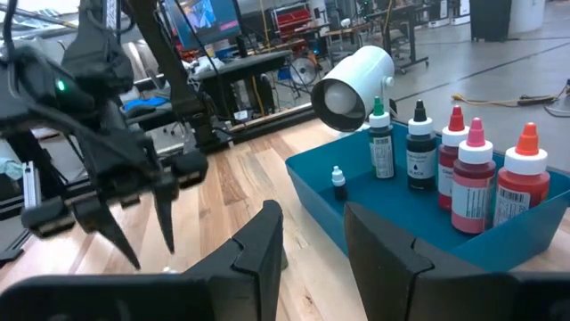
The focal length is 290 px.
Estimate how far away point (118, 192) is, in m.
0.322
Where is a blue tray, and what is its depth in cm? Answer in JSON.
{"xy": [500, 249], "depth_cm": 23.9}
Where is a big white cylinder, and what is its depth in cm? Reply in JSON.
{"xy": [353, 84], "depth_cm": 48.4}
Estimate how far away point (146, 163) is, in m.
0.325
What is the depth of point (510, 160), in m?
0.248
